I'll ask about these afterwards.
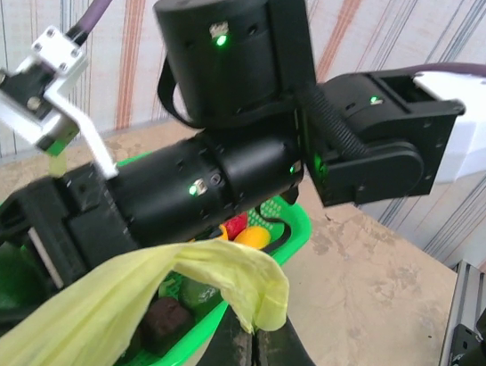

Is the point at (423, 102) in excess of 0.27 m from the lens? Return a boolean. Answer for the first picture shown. false
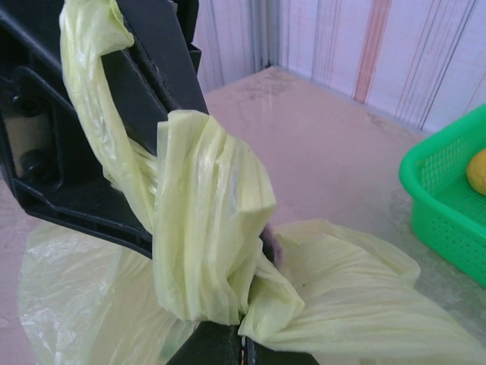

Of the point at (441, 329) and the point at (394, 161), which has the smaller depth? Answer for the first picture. point at (394, 161)
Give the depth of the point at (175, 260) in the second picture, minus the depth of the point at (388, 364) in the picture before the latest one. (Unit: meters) -0.416
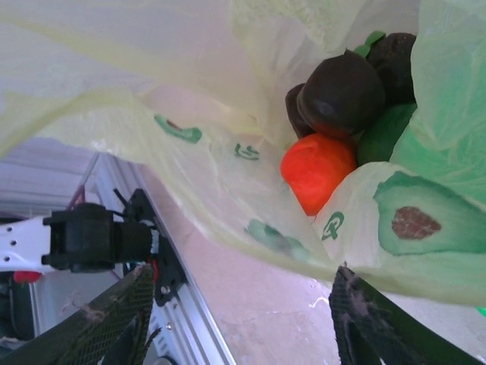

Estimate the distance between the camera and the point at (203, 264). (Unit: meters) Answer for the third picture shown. 0.404
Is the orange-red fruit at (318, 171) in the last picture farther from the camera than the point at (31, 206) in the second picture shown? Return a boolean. true
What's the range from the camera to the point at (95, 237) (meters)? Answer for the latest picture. 0.376
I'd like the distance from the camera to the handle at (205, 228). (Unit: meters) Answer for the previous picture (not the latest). 0.063
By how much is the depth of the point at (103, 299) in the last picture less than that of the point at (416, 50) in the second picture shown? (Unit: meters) 0.431
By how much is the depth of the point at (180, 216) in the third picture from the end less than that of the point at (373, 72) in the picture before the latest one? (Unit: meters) 0.402
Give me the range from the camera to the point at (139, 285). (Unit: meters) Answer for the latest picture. 0.080
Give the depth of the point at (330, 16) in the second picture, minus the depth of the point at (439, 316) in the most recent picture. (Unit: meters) 0.376
